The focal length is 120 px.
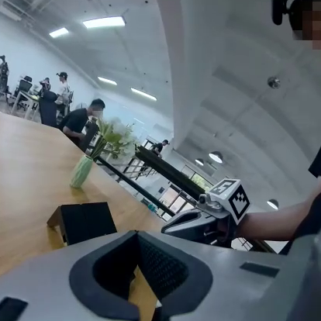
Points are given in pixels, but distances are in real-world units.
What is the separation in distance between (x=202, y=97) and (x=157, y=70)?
1637mm

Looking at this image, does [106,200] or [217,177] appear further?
[217,177]

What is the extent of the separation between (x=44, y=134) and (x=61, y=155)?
0.886 feet

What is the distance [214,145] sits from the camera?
16.857ft

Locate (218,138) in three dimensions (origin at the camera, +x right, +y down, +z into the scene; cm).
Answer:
(232.7, -90.5, 465.5)

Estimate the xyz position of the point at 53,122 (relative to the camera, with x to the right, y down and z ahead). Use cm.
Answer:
(-159.7, -64.6, 132.7)

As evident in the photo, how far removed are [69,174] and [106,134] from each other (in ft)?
0.833

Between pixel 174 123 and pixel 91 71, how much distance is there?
15.744 feet

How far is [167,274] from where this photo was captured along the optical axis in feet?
0.185

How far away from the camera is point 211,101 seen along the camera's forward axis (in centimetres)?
348.5

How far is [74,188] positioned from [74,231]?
0.884 feet

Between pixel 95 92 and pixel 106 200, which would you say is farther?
pixel 95 92

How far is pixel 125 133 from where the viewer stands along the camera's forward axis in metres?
0.354

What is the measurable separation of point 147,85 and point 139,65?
85.3 cm

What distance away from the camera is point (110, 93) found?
207.17 inches

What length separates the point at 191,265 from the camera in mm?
48

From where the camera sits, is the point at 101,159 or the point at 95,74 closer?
the point at 101,159

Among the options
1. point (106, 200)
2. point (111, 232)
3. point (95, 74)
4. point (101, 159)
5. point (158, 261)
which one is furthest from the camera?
point (95, 74)

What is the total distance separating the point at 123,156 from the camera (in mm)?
358

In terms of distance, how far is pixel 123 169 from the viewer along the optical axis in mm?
2083

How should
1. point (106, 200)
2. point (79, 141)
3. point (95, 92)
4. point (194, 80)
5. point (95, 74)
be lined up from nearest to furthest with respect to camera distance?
point (106, 200), point (79, 141), point (194, 80), point (95, 74), point (95, 92)

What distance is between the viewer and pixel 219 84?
2.839 metres

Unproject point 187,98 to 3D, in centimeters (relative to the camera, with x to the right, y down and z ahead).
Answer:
(62.8, -139.6, 254.7)
